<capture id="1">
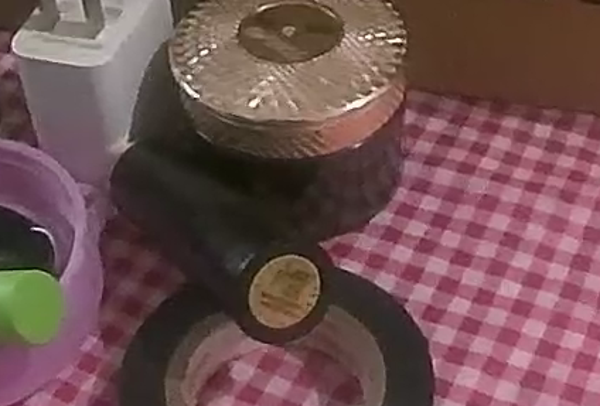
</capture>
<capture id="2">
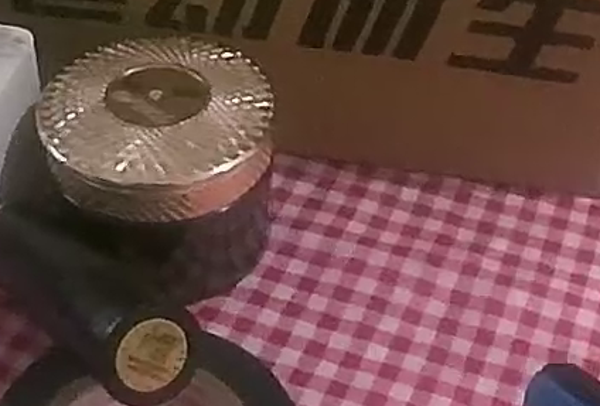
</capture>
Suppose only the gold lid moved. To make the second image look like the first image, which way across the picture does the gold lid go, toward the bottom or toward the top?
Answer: Toward the top
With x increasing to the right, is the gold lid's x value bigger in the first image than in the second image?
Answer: Yes
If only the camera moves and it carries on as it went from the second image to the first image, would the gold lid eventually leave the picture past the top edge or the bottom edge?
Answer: The top edge
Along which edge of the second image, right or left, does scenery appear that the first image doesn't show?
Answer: Right
